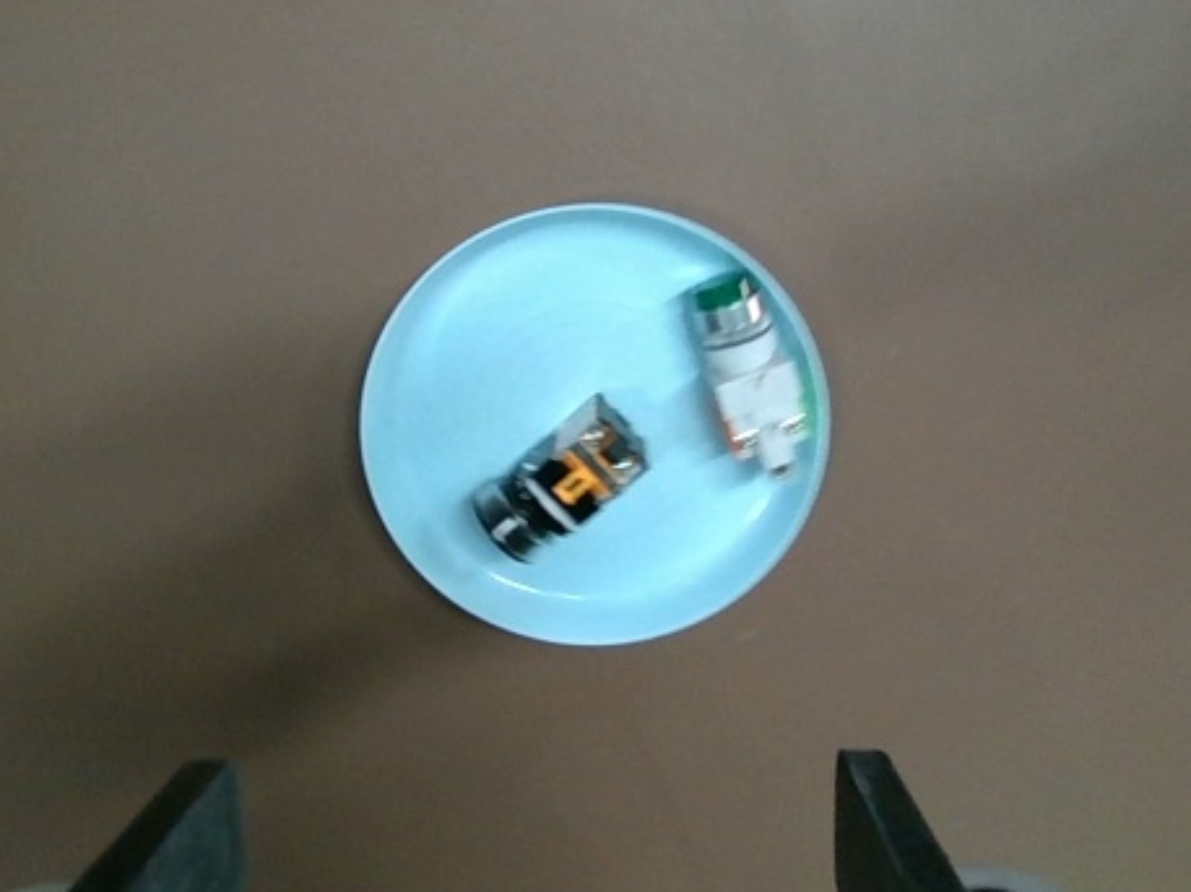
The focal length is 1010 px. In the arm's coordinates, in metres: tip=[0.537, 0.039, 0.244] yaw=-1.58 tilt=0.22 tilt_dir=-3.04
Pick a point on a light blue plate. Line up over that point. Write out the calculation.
Light blue plate: at (557, 308)
Where the gripper would land: (566, 362)
Gap right in the image ≈ -0.002 m
Gap up in the image ≈ 0.022 m
Image right, in the arm's axes = (cos(yaw), sin(yaw)) = (cos(-1.58), sin(-1.58)) = (-0.009, -1.000)
Image up, in the arm's axes = (-sin(yaw), cos(yaw)) = (1.000, -0.009)
Move = gap right × image right + gap up × image up = -0.002 × (-0.009, -1.000) + 0.022 × (1.000, -0.009) = (0.022, 0.002) m
Target = tip + move = (0.537, 0.039) + (0.022, 0.002) = (0.559, 0.041) m
Distance to move = √(0.022² + 0.002²) = 0.022 m
Lined up before the move (within 0.02 m)? 0.022 ≥ 0.02, so no
